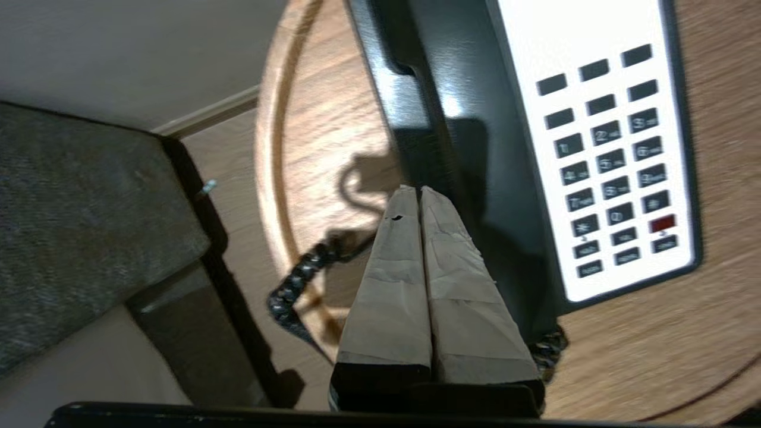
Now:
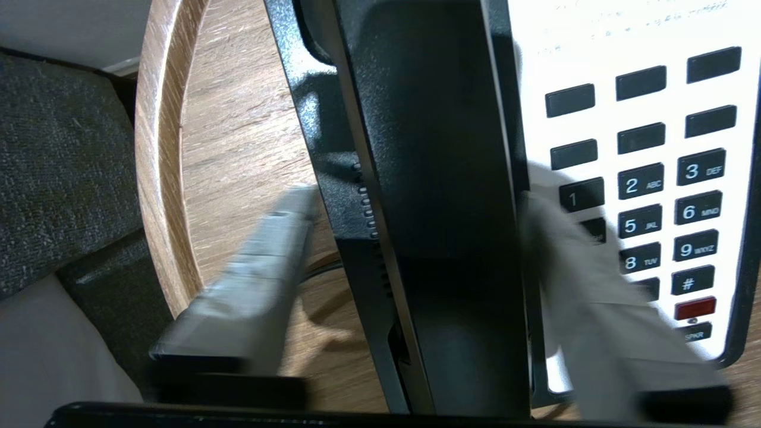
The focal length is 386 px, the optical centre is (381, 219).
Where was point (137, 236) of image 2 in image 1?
[186, 272]
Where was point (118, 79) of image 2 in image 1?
[164, 138]
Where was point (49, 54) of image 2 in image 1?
[117, 120]
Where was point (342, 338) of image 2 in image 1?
hidden
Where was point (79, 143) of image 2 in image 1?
[141, 191]
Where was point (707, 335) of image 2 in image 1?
[676, 244]
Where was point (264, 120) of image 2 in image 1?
[347, 127]
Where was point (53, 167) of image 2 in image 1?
[124, 210]
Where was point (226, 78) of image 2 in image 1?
[320, 101]
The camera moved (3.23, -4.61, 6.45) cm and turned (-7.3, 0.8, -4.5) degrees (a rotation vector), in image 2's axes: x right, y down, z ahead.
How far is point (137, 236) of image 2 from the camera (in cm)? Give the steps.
In image 1: (186, 272)
Lens distortion: small
Corrected for the turn = (186, 272) rotated by (7.3, -0.8, 4.5) degrees = (179, 207)
Shift in x = 179 - 137 = 42 px
Pixels from centre = 179 - 381 = -202 px
Depth = (focal length × move right - pixels from centre × move ahead) / shift = (386 × 3.23 - (-202) × 6.45) / 42 = (1246.78 - (-1302.9)) / 42 = 2549.68 / 42 = 60.7 cm
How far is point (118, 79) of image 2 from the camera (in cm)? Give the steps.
In image 1: (164, 138)
Lens distortion: small
Corrected for the turn = (164, 138) rotated by (7.3, -0.8, 4.5) degrees = (158, 66)
Shift in x = 158 - 118 = 40 px
Pixels from centre = 158 - 381 = -223 px
Depth = (focal length × move right - pixels from centre × move ahead) / shift = (386 × 3.23 - (-223) × 6.45) / 40 = (1246.78 - (-1438.35)) / 40 = 2685.13 / 40 = 67.1 cm
